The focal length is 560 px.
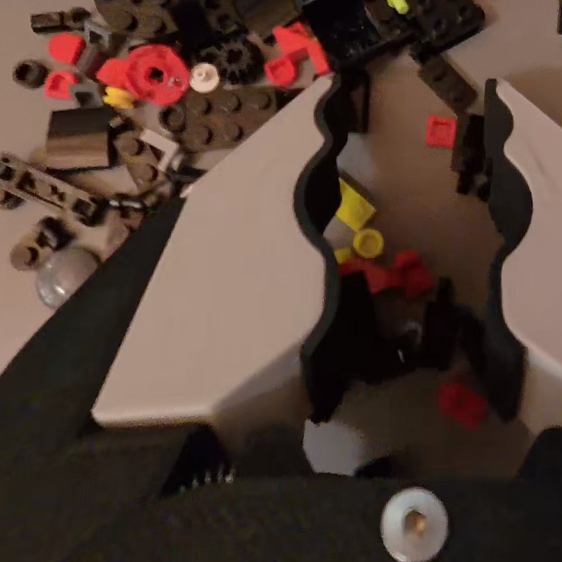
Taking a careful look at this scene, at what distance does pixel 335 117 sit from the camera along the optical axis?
119mm

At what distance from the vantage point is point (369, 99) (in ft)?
0.48

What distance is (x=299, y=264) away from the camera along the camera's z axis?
3.37 inches

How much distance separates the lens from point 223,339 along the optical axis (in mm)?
79

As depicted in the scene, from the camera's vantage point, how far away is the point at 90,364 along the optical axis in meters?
0.08

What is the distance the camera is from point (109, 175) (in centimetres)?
16.4
